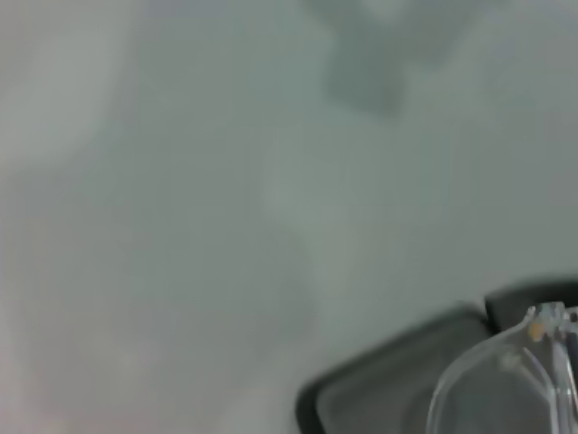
Need depth of point column 191, row 343 from the camera. Roughly is fine. Say it as you would aloud. twenty-five centimetres
Point column 46, row 228 further away than point column 381, row 149? no
What is the distance between the camera and point column 247, row 267? Roughly is fine. Say it as you would aloud. twenty-six centimetres
Find the distance between point column 364, row 299 and the camera. Roughly is fine. Say it as you would aloud. twenty-seven centimetres
How far is point column 177, row 321 from me, looking through this camera? Roughly is fine. Say it as you would aloud. twenty-five centimetres
What is the distance between the camera and point column 296, row 122? Roughly is fine. Say it as you would aloud. twenty-eight centimetres
what's the real distance point column 177, row 321 to point column 381, row 149
Roughly is fine. Say it as you would aloud. nine centimetres
